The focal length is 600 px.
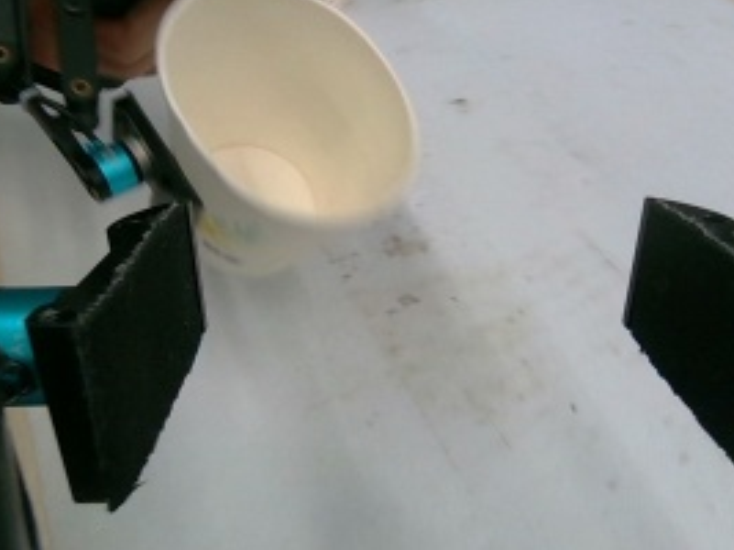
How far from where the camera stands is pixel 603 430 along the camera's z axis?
239mm

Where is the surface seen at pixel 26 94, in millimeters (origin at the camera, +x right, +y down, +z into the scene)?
(-100, -53, 174)

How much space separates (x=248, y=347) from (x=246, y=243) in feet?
0.250

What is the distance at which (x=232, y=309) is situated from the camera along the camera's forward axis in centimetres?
26.8

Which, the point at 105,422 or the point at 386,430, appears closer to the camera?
the point at 105,422

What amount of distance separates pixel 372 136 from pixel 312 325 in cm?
9.2

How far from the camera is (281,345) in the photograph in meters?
0.258

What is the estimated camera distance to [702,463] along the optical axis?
232 mm

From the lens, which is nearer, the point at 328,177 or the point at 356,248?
the point at 328,177

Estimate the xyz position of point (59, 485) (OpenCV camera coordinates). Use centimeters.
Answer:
(-11.5, 7.8, 22.2)

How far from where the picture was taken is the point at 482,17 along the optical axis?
1.351 feet

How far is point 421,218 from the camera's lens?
0.989 ft

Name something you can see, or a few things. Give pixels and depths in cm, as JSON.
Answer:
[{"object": "cup", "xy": [287, 116], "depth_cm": 22.1}]

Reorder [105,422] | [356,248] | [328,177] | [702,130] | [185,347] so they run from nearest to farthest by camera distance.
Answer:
[105,422] < [185,347] < [328,177] < [356,248] < [702,130]

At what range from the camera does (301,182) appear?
8.82 inches

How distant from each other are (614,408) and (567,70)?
23.0cm

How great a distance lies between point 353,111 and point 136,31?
0.293 feet

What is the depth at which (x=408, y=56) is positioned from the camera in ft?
1.254
